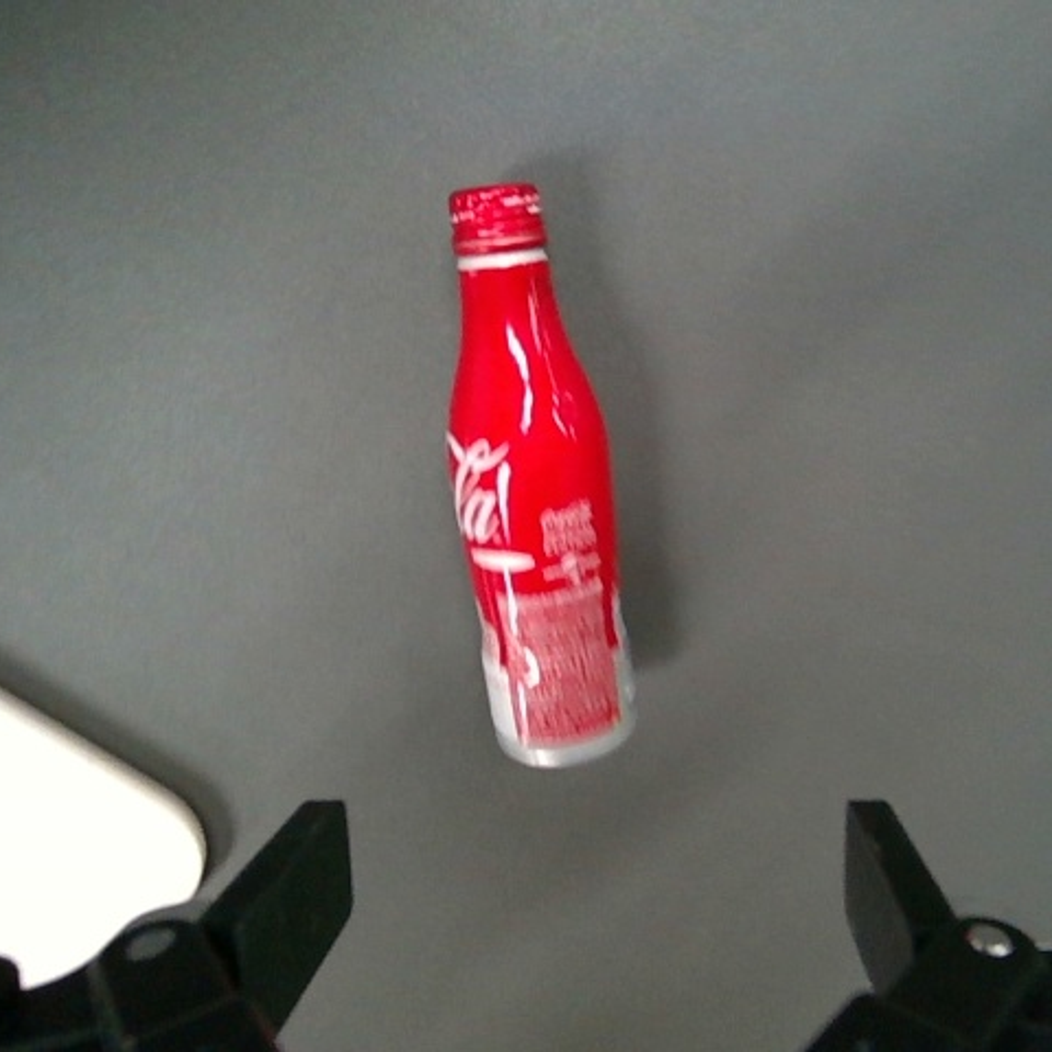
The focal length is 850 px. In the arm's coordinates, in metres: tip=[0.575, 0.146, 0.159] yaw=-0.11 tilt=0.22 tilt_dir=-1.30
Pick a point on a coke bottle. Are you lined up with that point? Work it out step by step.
Coke bottle: at (538, 557)
Spot straight below the gripper: (580, 585)
Offset right in the image ≈ -0.011 m
Offset up in the image ≈ 0.012 m
Image right, in the arm's axes = (cos(yaw), sin(yaw)) = (cos(-0.11), sin(-0.11)) = (0.994, -0.110)
Image up, in the arm's axes = (-sin(yaw), cos(yaw)) = (0.110, 0.994)
Move = offset right × image right + offset up × image up = -0.011 × (0.994, -0.110) + 0.012 × (0.110, 0.994) = (-0.010, 0.013) m
Target = tip + move = (0.575, 0.146) + (-0.010, 0.013) = (0.565, 0.159) m
Distance to move = √((-0.010)² + 0.013²) = 0.016 m
Lined up (within 0.02 m)? 0.016 < 0.02, so yes
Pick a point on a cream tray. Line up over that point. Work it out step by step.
Cream tray: at (40, 785)
Spot straight below the gripper: (580, 585)
Offset right in the image ≈ -0.211 m
Offset up in the image ≈ -0.094 m
Image right, in the arm's axes = (cos(yaw), sin(yaw)) = (cos(-0.11), sin(-0.11)) = (0.994, -0.110)
Image up, in the arm's axes = (-sin(yaw), cos(yaw)) = (0.110, 0.994)
Move = offset right × image right + offset up × image up = -0.211 × (0.994, -0.110) + (-0.094) × (0.110, 0.994) = (-0.220, -0.070) m
Target = tip + move = (0.575, 0.146) + (-0.220, -0.070) = (0.355, 0.076) m
Distance to move = √((-0.220)² + (-0.070)²) = 0.231 m
Lined up before the move (within 0.02 m)? 0.231 ≥ 0.02, so no
